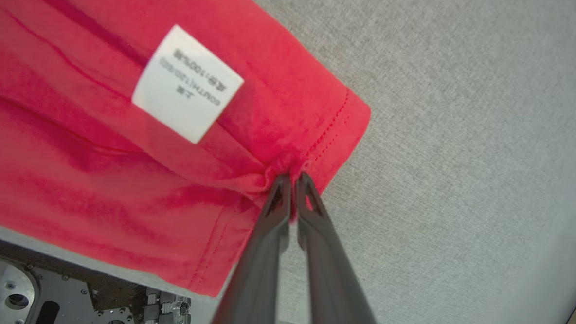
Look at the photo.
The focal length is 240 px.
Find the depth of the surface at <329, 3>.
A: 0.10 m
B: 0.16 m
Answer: A: 0.10 m
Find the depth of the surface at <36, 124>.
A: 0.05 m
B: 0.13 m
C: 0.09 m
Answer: C: 0.09 m
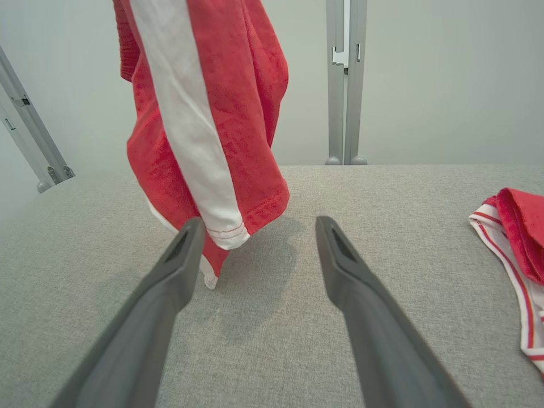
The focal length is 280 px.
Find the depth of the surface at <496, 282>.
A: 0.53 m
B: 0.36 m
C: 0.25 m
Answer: C: 0.25 m
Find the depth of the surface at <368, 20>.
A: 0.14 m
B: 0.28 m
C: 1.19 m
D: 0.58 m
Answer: D: 0.58 m
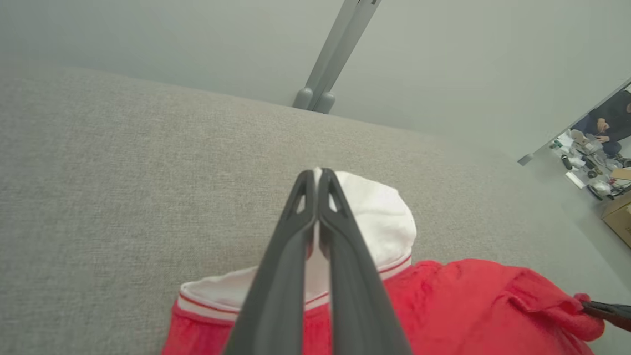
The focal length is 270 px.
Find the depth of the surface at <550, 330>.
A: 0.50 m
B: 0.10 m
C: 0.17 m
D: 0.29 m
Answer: D: 0.29 m
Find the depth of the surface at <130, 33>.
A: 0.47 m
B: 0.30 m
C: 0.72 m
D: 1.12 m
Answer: A: 0.47 m
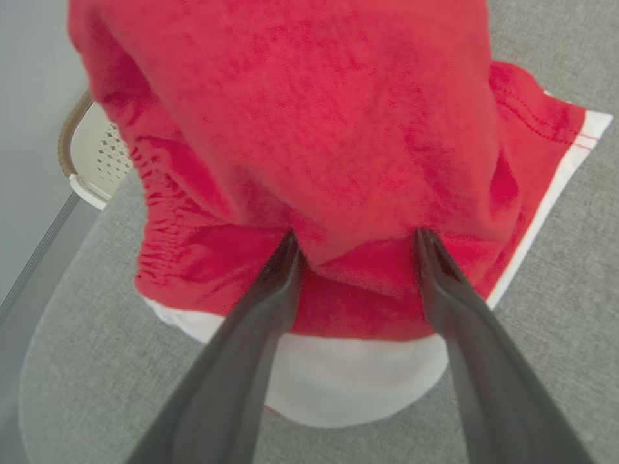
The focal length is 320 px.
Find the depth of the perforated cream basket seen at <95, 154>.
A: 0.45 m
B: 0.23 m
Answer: A: 0.45 m
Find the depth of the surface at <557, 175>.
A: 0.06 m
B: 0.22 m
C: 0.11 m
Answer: C: 0.11 m
